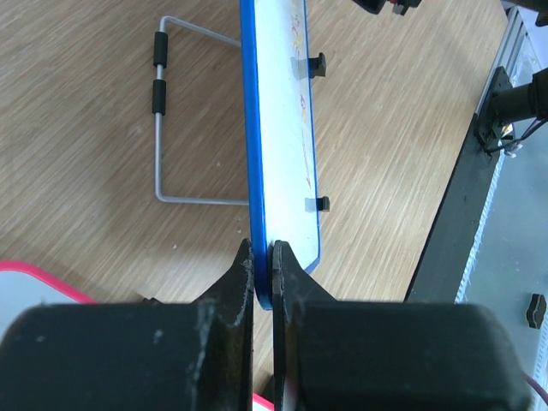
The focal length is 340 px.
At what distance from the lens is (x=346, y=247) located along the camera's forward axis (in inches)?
15.39

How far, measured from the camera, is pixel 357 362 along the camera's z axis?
0.03 meters

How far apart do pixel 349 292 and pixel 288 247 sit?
28.2cm

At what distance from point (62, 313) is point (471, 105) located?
2.333ft

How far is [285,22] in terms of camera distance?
211mm

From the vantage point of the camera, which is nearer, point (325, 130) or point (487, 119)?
point (325, 130)

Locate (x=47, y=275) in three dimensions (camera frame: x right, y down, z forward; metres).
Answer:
(-0.137, 0.041, 0.200)

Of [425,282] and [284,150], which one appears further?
[425,282]

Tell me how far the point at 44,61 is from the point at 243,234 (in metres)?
0.20

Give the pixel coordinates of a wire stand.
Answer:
[159,128]

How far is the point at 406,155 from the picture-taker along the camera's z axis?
18.60 inches

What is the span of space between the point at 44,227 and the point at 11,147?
55mm

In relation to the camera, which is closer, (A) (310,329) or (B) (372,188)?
(A) (310,329)

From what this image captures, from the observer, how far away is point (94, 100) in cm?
24.5

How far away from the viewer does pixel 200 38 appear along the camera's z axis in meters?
0.30

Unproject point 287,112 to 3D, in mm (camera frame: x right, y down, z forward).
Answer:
(7, -55, 194)

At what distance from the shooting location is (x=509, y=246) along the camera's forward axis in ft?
2.14

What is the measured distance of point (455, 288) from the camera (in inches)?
20.72
